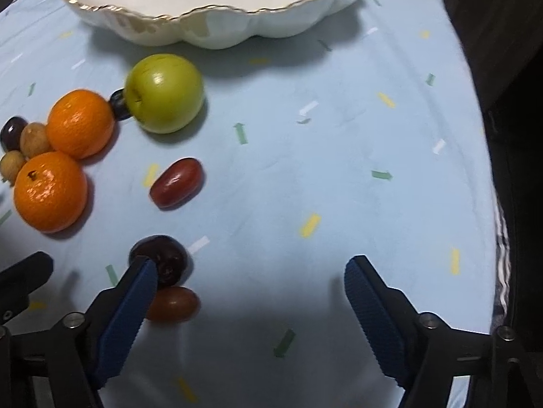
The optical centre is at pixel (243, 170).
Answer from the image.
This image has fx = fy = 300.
Q: x, y, z in inches of the green apple relative to the camera (x right, y down, z forward)?
A: -1.8, -1.9, 6.0
Q: camera frame is x right, y down, z forward. where is the reddish date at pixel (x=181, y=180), in inches?
A: -1.4, 0.0, 6.1
